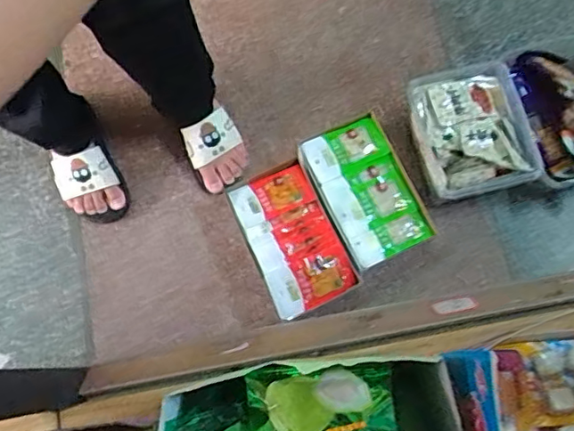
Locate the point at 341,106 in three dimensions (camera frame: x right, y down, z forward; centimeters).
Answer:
(9.7, -19.2, 101.4)

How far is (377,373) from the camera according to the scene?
36.4cm

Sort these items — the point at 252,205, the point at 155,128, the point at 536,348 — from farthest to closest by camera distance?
the point at 155,128 → the point at 252,205 → the point at 536,348

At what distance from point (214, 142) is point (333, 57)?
0.882ft

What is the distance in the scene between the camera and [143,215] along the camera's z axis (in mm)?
981

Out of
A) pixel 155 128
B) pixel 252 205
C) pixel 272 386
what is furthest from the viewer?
pixel 155 128

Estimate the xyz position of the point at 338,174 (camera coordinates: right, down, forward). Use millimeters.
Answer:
(81, -64, 909)

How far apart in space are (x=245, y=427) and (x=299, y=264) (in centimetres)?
52.7

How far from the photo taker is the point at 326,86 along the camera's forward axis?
40.15 inches

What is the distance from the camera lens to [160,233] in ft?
3.213

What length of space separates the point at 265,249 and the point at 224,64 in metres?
0.372

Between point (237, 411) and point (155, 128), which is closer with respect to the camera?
point (237, 411)

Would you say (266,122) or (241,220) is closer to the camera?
(241,220)

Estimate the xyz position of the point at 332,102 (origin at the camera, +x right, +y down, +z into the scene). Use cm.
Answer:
(8.1, -19.8, 101.3)

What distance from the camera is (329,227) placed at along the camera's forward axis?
0.893 metres

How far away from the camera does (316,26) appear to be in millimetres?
1017

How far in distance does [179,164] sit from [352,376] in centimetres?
69.0

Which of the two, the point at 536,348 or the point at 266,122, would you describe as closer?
the point at 536,348

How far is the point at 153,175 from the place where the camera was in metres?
0.991

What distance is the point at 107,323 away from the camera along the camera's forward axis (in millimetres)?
946

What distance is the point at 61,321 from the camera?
95.1 cm

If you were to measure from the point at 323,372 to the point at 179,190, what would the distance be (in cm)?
66.3

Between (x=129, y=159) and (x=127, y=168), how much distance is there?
0.016 metres
